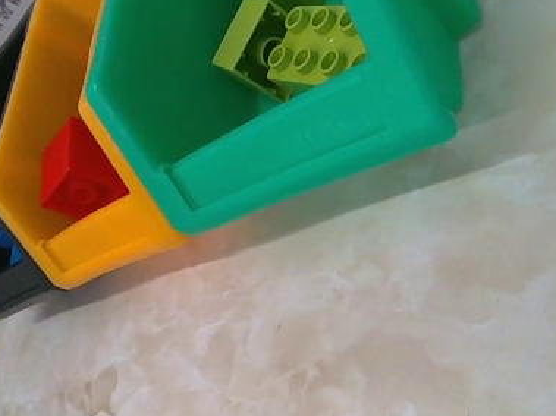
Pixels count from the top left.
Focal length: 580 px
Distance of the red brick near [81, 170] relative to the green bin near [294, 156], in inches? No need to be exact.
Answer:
5 in
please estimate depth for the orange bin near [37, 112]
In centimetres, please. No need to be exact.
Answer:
Looks like 33 cm.
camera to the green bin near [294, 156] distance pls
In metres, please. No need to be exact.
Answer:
Maybe 0.18 m.
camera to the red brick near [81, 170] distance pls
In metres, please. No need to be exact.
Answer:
About 0.28 m from the camera.
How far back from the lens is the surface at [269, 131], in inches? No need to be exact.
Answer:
It's roughly 7 in from the lens.
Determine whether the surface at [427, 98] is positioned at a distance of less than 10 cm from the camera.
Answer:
No.
